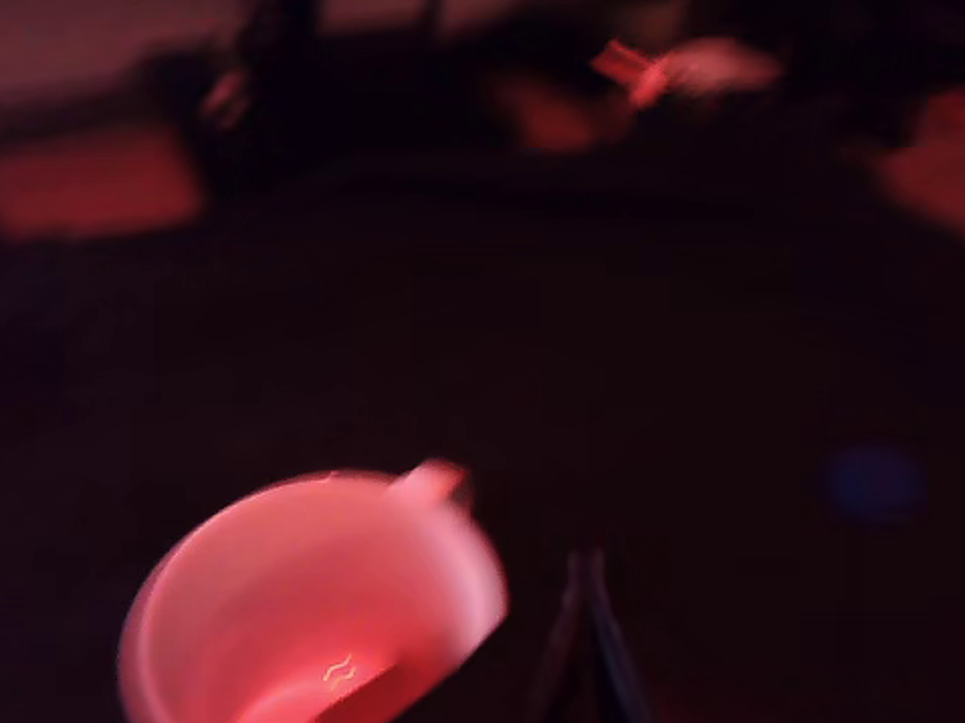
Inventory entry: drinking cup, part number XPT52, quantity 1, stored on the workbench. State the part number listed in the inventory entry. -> XPT52
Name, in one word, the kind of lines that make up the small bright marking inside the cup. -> Wavy
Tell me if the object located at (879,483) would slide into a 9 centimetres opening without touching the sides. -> Yes.
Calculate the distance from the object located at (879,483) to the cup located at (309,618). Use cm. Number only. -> 22.0
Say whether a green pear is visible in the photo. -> No, there is no green pear in view.
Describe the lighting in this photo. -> Dim and reddish
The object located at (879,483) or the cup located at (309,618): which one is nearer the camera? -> cup
